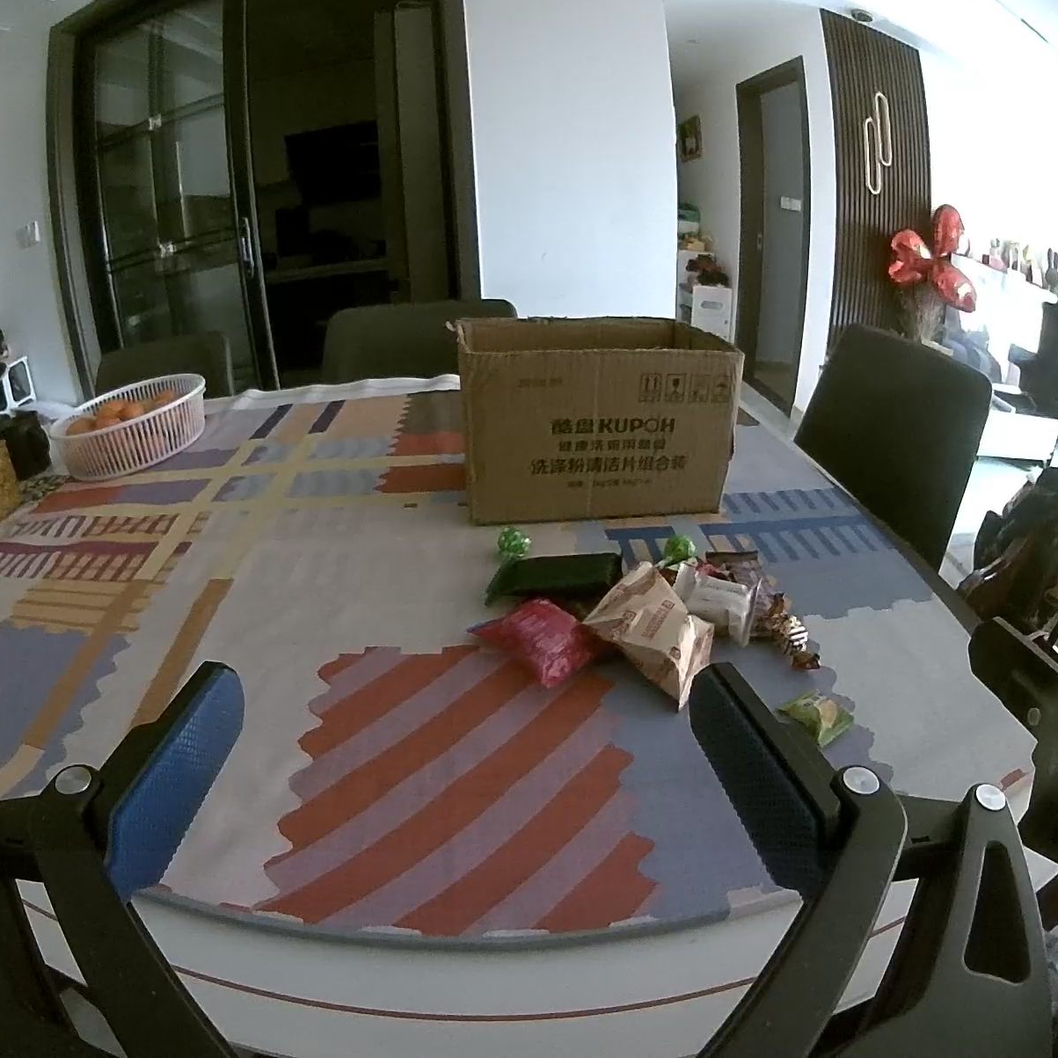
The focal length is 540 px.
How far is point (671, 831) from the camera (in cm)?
21.4
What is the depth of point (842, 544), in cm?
40.1
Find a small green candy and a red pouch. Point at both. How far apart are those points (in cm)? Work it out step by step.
Small green candy: pixel (816, 716), depth ≈ 24.3 cm
Red pouch: pixel (543, 641), depth ≈ 30.4 cm
Offset across the image ≈ 15.8 cm
Depth offset = 30.4 - 24.3 = 6.1 cm
Straight-line distance = √(offset across the image² + depth offset²) = √(15.8² + 6.1²) = 16.9 cm
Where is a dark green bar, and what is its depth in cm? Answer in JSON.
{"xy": [552, 575], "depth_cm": 36.4}
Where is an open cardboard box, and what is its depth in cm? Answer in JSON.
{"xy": [596, 430], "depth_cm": 41.8}
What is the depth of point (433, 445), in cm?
63.1
